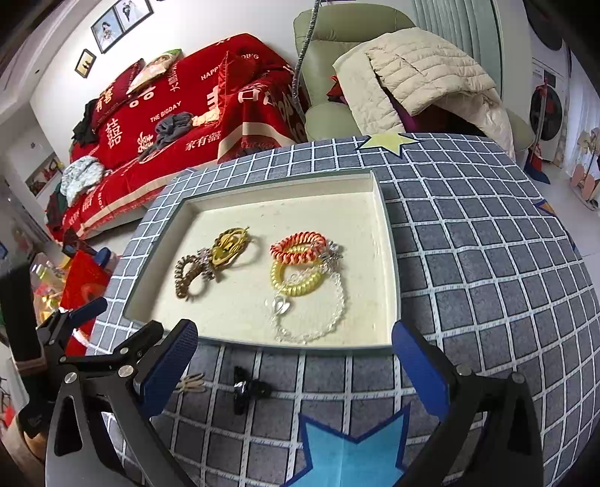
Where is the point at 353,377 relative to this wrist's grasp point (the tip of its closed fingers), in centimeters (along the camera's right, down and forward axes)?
(4.6, 6.0, 3.1)

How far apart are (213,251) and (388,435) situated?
0.261m

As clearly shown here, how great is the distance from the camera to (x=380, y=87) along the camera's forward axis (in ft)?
1.550

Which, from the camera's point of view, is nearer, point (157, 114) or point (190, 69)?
point (190, 69)

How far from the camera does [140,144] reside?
137.6 cm

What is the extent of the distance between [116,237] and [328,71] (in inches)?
72.52

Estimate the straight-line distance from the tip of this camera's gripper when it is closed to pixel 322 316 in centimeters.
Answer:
7.5

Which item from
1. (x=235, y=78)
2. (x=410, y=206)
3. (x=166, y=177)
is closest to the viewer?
(x=410, y=206)

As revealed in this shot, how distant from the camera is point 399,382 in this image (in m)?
0.147

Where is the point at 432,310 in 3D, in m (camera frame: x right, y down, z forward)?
(0.123, 0.048, 0.174)

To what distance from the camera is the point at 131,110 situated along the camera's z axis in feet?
4.027

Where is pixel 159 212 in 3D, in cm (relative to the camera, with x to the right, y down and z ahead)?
(-27.0, -8.7, 40.5)

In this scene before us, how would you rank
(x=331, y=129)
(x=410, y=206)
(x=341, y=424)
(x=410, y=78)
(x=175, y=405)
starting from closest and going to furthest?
(x=341, y=424) < (x=175, y=405) < (x=410, y=206) < (x=410, y=78) < (x=331, y=129)

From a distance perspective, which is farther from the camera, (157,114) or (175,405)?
(157,114)

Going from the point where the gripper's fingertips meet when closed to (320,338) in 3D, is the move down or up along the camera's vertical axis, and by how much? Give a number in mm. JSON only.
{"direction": "down", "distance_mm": 34}

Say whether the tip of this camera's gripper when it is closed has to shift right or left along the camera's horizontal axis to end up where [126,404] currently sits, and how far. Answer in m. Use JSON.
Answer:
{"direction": "left", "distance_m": 0.055}

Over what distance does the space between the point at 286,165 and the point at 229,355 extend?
0.313 metres

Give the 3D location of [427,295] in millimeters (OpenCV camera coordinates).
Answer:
(122, 36, 183)

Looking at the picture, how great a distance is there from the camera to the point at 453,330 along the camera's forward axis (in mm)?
155

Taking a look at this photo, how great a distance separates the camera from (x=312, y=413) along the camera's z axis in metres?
0.150

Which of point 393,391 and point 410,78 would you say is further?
point 410,78

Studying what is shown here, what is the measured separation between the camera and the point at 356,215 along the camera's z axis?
10.43 inches

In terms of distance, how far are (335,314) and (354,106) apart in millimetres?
631

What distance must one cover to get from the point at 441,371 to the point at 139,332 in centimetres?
19.6

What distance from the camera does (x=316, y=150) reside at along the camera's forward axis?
386 mm

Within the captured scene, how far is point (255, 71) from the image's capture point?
967 mm

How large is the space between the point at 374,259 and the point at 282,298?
0.099 metres
